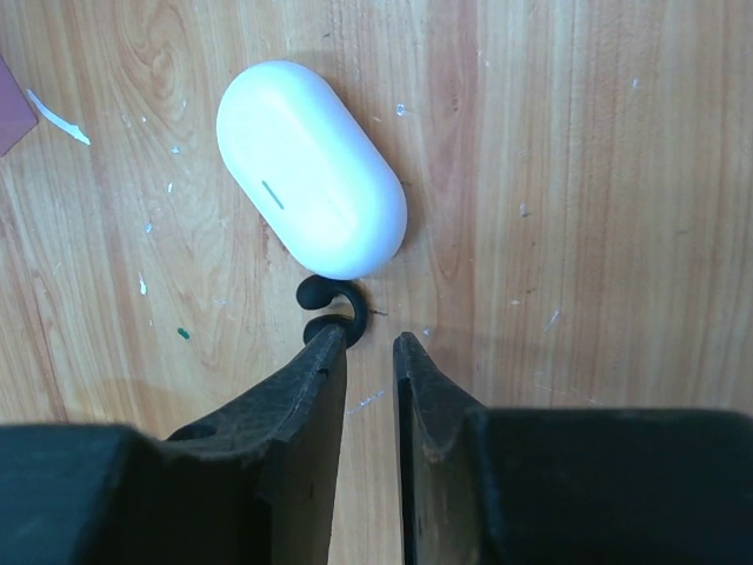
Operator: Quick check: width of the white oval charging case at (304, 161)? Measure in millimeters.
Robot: The white oval charging case at (304, 161) is approximately 37 millimeters in width.
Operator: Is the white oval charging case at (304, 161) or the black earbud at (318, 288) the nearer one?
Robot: Looking at the white oval charging case at (304, 161) and the black earbud at (318, 288), what sits nearer the lens is the white oval charging case.
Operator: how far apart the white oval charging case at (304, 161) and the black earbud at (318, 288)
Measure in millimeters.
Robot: The straight-line distance between the white oval charging case at (304, 161) and the black earbud at (318, 288) is 48 millimeters.
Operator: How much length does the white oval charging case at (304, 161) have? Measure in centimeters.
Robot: The overall length of the white oval charging case at (304, 161) works out to 6.6 centimeters.
